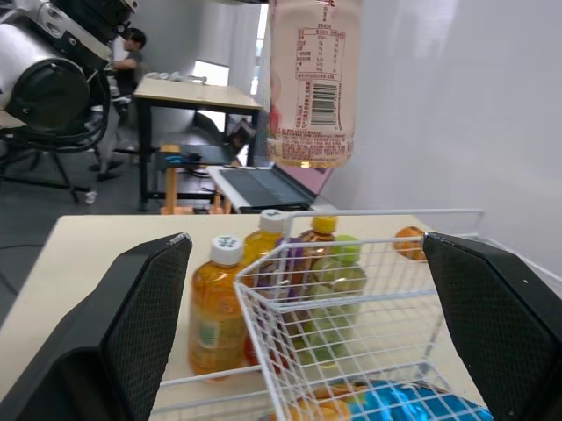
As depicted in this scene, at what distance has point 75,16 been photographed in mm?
261

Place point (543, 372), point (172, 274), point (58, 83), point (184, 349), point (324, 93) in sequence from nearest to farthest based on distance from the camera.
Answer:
point (543, 372), point (172, 274), point (324, 93), point (58, 83), point (184, 349)

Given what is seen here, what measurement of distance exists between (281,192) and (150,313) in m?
1.209

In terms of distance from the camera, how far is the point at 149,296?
7.2 centimetres

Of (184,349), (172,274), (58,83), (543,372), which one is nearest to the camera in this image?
(543,372)

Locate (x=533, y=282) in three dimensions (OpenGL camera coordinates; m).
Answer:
(0.051, -0.014, -0.068)

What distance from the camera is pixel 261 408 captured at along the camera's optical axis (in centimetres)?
34.5

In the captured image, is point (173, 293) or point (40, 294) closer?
point (173, 293)

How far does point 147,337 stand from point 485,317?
7.3 centimetres

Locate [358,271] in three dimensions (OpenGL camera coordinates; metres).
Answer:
(0.076, -0.059, -0.341)

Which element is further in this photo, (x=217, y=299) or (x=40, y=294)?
(x=40, y=294)

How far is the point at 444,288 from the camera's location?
3.64 inches

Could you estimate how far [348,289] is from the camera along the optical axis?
0.343 metres

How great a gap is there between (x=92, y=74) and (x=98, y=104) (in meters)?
0.037

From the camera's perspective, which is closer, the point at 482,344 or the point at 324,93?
the point at 482,344

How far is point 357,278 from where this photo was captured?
0.335m

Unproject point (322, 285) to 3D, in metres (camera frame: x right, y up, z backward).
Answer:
(0.040, -0.072, -0.337)

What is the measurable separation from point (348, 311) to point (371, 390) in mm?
107

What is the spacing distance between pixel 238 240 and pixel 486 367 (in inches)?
10.80

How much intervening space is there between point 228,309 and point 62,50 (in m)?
0.258

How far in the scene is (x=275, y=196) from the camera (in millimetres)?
1237

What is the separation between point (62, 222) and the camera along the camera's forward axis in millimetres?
624

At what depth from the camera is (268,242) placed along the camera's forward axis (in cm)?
38.5
